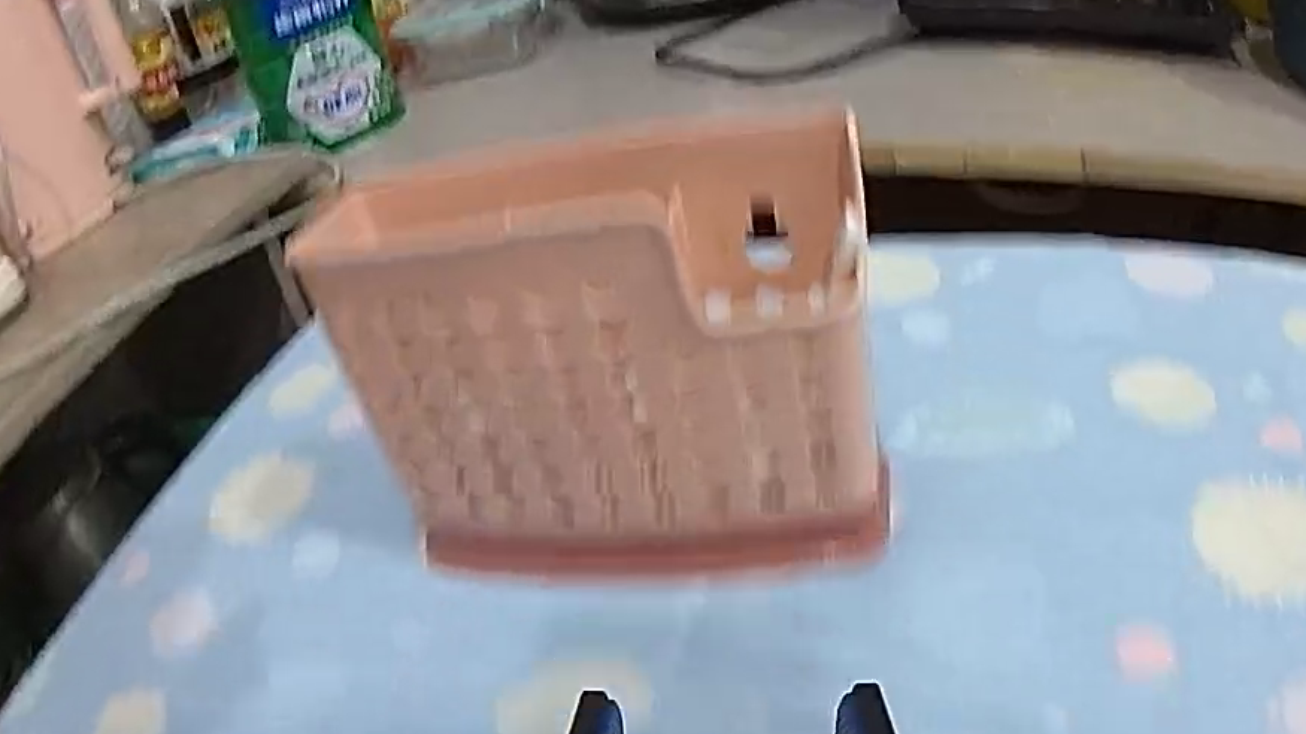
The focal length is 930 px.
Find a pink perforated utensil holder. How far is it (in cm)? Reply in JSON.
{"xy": [602, 349], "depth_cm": 27.6}
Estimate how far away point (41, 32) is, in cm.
53.2
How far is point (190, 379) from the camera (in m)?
0.747
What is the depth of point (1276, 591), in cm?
28.2
